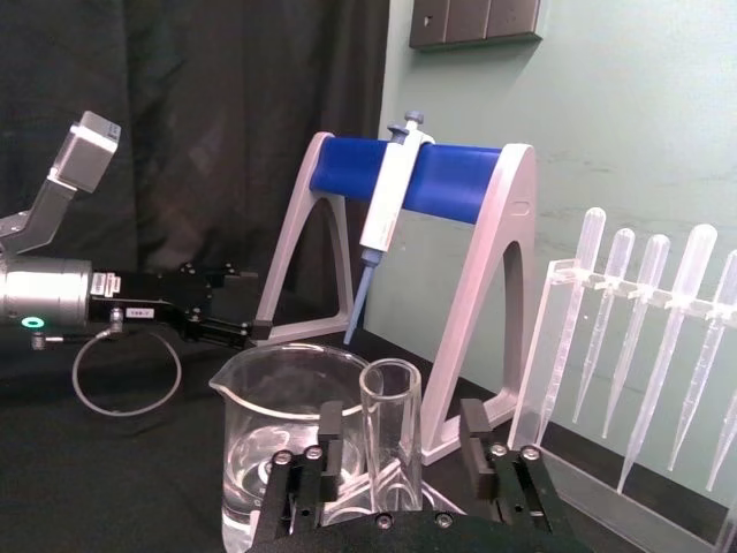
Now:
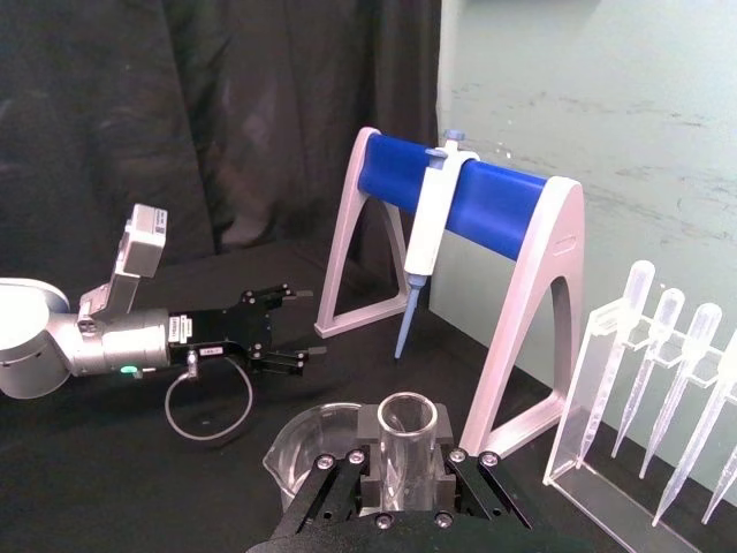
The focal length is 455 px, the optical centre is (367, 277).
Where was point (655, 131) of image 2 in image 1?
[572, 176]
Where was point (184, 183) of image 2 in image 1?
[115, 192]
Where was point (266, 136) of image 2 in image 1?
[210, 159]
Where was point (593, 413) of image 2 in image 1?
[553, 376]
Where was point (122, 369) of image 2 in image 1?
[25, 320]
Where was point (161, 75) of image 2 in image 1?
[109, 78]
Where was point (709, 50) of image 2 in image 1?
[610, 109]
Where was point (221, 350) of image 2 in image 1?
[152, 313]
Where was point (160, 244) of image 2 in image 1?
[110, 149]
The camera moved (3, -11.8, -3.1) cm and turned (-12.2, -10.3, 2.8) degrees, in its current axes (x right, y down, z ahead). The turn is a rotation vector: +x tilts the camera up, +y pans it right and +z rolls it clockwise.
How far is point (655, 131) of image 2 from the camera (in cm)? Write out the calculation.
In image 1: (572, 176)
Lens distortion: small
Corrected for the turn = (572, 176) rotated by (12.2, 10.3, -2.8) degrees = (695, 34)
Disparity in y = 34 - 131 = -97 px
Pixels from centre = 34 - 277 = -243 px
Depth = (focal length · move down - pixels from centre · move ahead) / disparity = (455 · (-11.8) - (-243) · (-3.1)) / (-97) = (-5369 - 753.3) / (-97) = -6122.3 / (-97) = 63.1 cm
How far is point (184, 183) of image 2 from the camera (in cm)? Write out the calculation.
In image 1: (115, 192)
Lens distortion: small
Corrected for the turn = (115, 192) rotated by (12.2, 10.3, -2.8) degrees = (196, 108)
Disparity in y = 108 - 183 = -75 px
Pixels from centre = 108 - 277 = -169 px
Depth = (focal length · move down - pixels from centre · move ahead) / disparity = (455 · (-11.8) - (-169) · (-3.1)) / (-75) = (-5369 - 523.9) / (-75) = -5892.9 / (-75) = 78.6 cm
